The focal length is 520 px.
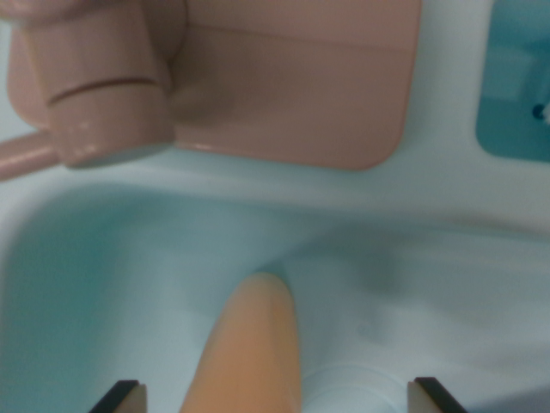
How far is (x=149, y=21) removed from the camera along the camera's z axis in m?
0.090

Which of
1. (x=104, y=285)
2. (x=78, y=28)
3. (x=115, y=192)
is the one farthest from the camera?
(x=104, y=285)

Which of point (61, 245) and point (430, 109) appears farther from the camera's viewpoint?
point (61, 245)

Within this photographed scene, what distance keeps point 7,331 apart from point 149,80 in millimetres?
89

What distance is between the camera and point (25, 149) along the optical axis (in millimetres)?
81

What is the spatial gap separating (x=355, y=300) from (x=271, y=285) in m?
0.032

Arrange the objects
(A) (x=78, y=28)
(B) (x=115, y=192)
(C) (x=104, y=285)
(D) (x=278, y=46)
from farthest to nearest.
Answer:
1. (C) (x=104, y=285)
2. (B) (x=115, y=192)
3. (D) (x=278, y=46)
4. (A) (x=78, y=28)

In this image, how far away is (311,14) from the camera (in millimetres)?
106

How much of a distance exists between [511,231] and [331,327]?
3.16 inches

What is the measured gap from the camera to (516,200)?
121 mm

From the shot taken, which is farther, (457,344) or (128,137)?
(457,344)

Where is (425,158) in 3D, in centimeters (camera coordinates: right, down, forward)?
(3.4, -1.2, 12.0)

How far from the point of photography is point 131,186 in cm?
12.5

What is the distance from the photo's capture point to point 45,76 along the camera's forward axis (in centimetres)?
7.5

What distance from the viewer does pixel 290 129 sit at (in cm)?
10.8

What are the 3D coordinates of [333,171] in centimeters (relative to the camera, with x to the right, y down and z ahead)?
(1.2, -0.9, 11.8)

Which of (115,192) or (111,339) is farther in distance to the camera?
(111,339)

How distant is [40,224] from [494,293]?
145mm

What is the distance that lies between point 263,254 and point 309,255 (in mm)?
16

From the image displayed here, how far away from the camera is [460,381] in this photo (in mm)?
184

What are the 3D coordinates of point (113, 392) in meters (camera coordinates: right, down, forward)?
(-0.041, 0.045, 0.133)

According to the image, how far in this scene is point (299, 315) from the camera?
0.610ft

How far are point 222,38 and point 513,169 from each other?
0.233ft
